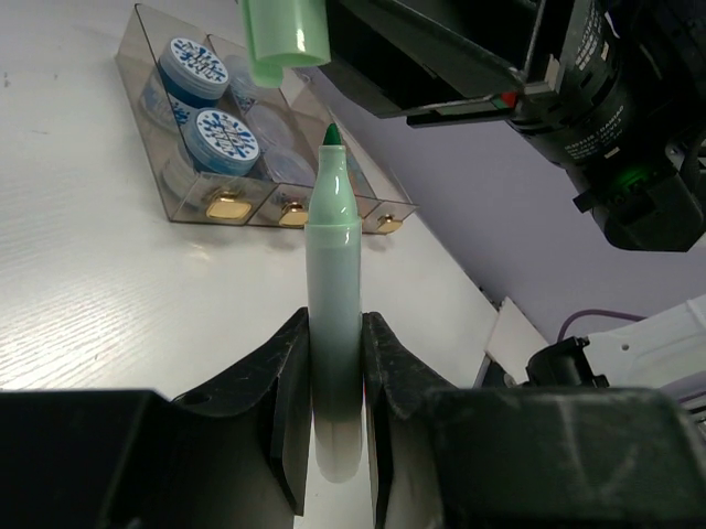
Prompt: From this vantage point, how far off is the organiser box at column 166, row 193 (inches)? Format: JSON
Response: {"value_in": 15}

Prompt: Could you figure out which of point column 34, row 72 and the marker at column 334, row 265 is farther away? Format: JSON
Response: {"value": "point column 34, row 72"}

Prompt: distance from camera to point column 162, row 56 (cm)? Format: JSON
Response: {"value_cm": 39}

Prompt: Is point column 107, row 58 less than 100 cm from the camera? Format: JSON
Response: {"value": true}

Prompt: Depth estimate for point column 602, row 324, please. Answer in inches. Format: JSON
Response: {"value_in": 28}

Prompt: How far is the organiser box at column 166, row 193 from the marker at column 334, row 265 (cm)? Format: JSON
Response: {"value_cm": 31}

